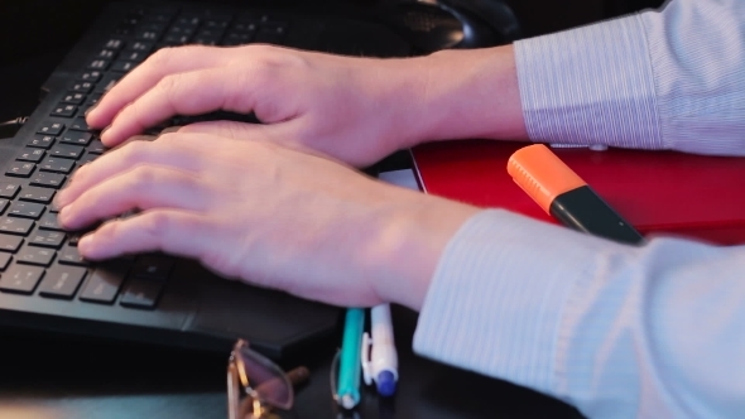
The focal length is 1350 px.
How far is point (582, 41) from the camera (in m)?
0.75
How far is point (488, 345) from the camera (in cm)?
58.6
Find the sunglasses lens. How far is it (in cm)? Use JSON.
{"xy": [265, 379], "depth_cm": 56.5}
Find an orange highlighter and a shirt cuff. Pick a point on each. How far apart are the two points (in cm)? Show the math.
Orange highlighter: at (567, 194), depth ≈ 65.3 cm
Shirt cuff: at (590, 86), depth ≈ 73.1 cm
Gap across the image ≈ 6.4 cm
Depth gap = 73.1 - 65.3 = 7.8 cm
Total distance = √(gap across the image² + depth gap²) = √(6.4² + 7.8²) = 10.1 cm
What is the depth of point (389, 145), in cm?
71.4
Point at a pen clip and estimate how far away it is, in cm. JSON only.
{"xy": [366, 359], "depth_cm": 59.2}
